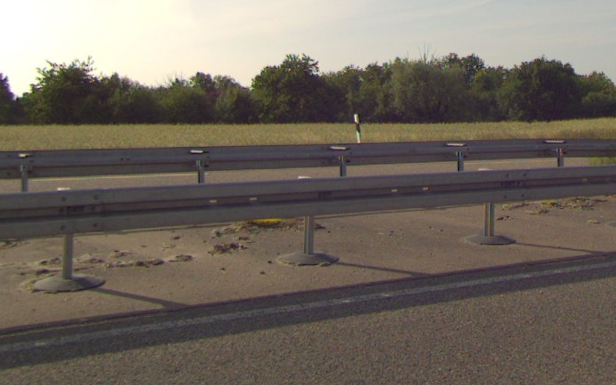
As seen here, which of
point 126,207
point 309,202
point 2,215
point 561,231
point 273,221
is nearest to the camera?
point 2,215

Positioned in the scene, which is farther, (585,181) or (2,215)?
(585,181)

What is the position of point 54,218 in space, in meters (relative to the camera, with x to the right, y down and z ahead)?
(-1.74, 0.15, 5.63)

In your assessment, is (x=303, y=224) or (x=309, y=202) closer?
(x=309, y=202)

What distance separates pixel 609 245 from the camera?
7.12 m

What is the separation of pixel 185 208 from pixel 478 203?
316 cm

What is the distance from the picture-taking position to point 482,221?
25.4 feet

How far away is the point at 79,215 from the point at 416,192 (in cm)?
288

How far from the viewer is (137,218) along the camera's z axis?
5907 millimetres

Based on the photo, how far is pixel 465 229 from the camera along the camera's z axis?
7719mm

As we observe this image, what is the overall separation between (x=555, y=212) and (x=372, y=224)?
2290 millimetres

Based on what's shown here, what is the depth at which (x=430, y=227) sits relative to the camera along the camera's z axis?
815 centimetres

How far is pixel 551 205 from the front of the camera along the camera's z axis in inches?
372

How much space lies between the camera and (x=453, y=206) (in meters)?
9.37

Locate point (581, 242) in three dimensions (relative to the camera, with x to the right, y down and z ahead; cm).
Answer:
(260, 46, 729)

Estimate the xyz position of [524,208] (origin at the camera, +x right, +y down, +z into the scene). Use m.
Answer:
(2.62, 0.19, 9.24)

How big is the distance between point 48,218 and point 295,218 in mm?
2099

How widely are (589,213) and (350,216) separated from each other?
279 centimetres

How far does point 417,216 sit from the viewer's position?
28.4 feet

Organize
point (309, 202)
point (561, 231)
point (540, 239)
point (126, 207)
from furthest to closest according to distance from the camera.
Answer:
point (561, 231) > point (540, 239) > point (309, 202) > point (126, 207)

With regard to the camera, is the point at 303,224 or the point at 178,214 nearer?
the point at 178,214

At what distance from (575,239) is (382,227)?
76.4 inches

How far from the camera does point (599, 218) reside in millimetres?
8547
